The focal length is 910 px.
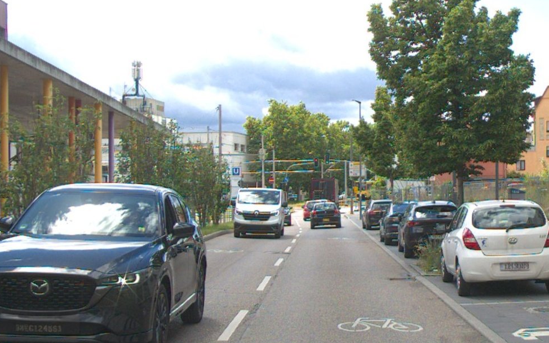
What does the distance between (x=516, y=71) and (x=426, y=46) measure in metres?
3.09

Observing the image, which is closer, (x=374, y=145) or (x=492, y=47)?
(x=492, y=47)

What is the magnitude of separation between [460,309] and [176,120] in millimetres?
20266

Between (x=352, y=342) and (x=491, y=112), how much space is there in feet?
32.6

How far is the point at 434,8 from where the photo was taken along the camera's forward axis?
20.5m

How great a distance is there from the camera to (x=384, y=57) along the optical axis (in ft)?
66.3

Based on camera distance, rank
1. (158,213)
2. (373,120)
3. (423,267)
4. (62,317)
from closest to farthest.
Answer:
1. (62,317)
2. (158,213)
3. (423,267)
4. (373,120)

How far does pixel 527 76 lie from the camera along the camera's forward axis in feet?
66.6

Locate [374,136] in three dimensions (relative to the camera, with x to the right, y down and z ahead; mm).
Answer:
(4277, -1466, 38812)

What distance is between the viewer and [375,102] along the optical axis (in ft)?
128

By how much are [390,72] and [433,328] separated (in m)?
9.70

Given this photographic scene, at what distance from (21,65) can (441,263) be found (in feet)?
48.2

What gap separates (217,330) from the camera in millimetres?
11178

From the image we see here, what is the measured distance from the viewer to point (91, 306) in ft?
28.0

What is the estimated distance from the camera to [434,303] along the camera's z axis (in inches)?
551

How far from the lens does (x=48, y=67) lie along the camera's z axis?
97.2 feet

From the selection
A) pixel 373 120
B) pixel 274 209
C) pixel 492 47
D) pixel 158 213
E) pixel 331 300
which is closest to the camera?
pixel 158 213

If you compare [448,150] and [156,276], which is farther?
[448,150]

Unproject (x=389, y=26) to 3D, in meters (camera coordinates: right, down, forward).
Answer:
(2.51, -3.03, 19.83)

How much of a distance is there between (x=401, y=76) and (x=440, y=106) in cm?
117

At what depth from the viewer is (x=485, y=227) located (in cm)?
1430

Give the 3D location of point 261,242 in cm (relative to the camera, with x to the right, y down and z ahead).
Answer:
(-46, 240, 3257)

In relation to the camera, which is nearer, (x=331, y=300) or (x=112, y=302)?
(x=112, y=302)
